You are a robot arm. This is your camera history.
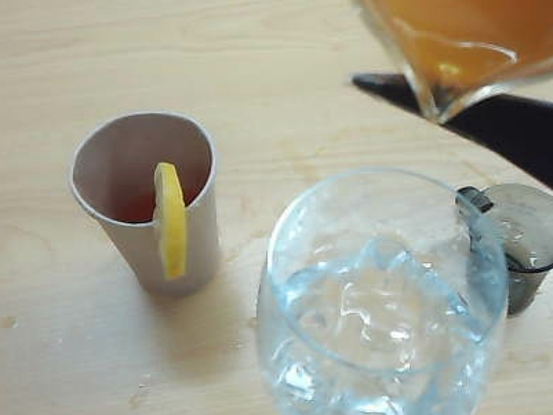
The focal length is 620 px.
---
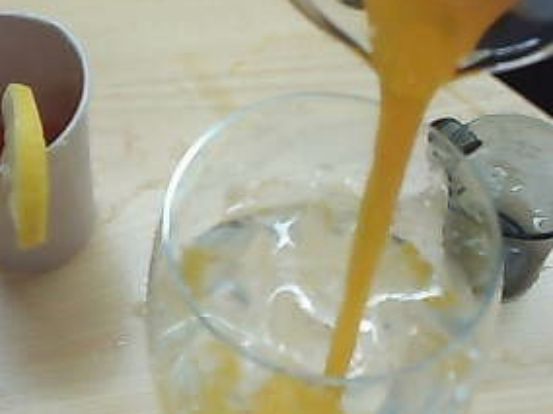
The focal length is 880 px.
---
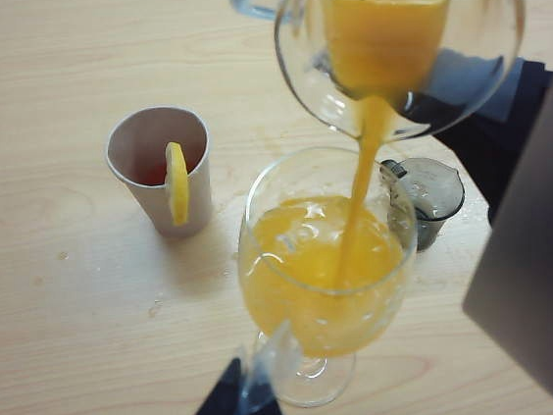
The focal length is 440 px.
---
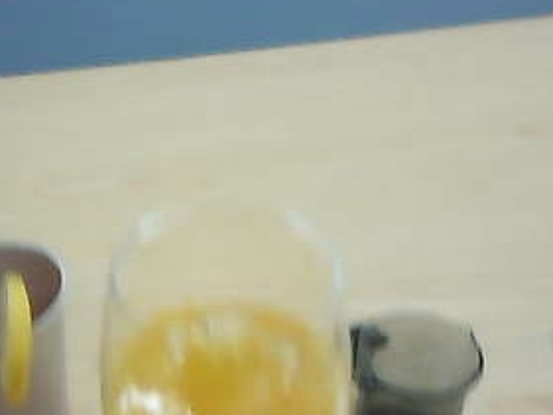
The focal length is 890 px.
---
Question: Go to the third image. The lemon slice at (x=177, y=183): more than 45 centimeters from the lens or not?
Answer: no

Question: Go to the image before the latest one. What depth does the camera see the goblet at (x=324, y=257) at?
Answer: Maybe 19.3 centimeters.

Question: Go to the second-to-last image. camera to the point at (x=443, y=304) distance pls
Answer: Roughly 35.2 centimeters from the viewpoint.

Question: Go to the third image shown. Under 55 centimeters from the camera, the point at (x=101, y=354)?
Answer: yes

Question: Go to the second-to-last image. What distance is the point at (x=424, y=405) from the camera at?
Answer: 31.4 centimeters from the camera.

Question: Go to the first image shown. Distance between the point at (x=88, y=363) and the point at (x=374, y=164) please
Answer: They're about 22.5 centimeters apart.

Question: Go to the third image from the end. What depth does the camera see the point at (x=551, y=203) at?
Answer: It's roughly 34.0 centimeters from the lens.

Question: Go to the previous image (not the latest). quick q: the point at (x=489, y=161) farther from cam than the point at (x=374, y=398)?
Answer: no

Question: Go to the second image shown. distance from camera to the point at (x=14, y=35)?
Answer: About 33.8 centimeters from the camera.

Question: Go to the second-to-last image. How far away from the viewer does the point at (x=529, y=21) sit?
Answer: Its depth is about 54.2 centimeters.

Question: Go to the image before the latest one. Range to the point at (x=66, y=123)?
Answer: The depth is 45.0 centimeters.

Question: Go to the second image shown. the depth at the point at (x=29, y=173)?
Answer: That's 26.7 centimeters.

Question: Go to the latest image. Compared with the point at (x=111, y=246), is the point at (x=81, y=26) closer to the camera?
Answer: no

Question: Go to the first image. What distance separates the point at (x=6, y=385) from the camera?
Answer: Looks like 35.6 centimeters.

